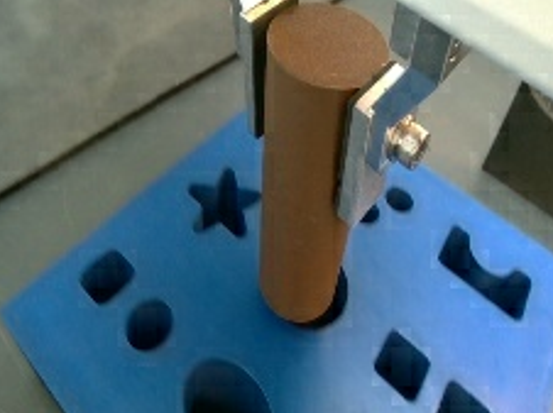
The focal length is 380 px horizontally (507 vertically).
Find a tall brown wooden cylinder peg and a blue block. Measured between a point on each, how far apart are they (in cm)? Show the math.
Tall brown wooden cylinder peg: at (316, 162), depth ~ 13.1 cm
Blue block: at (532, 370), depth ~ 19.6 cm
Gap in the image plane ~ 13.7 cm
Depth gap = 19.6 - 13.1 = 6.5 cm
Total distance = sqrt(gap in the image plane**2 + depth gap**2) = sqrt(13.7**2 + 6.5**2) = 15.2 cm
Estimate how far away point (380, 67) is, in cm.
12.2
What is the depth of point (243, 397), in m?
0.196
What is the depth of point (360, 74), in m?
0.119
